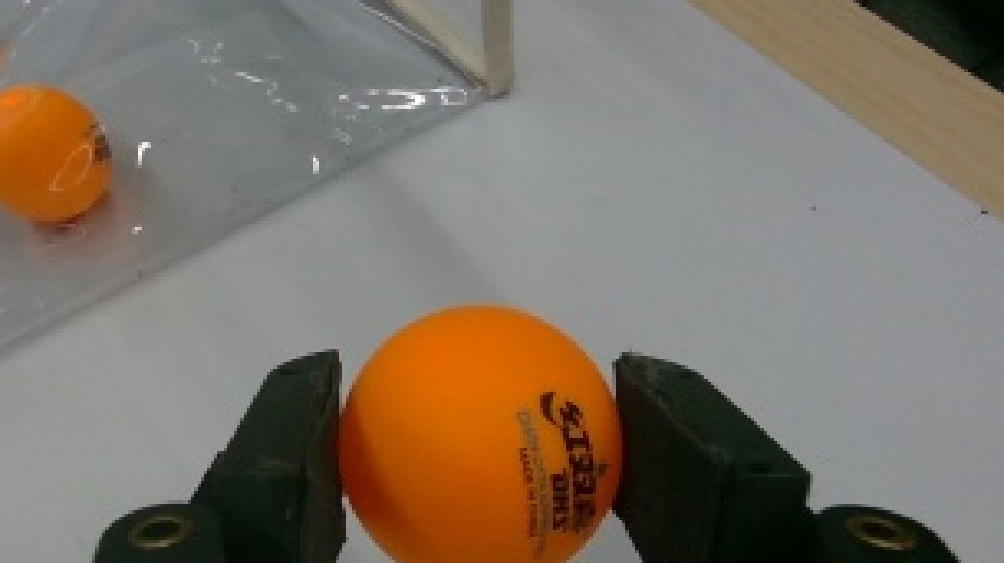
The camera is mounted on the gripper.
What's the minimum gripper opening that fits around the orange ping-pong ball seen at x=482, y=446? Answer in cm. 3.2 cm.
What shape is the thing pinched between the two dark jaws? It is round, like a sphere.
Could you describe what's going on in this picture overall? A dark two-fingered gripper is holding an orange ball with black printing on it above a pale, flat surface. Another orange ball lies at the upper left, on or under a sheet of clear plastic. A strip of light wood runs across the upper right corner.
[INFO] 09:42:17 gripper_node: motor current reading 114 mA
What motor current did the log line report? 114 mA
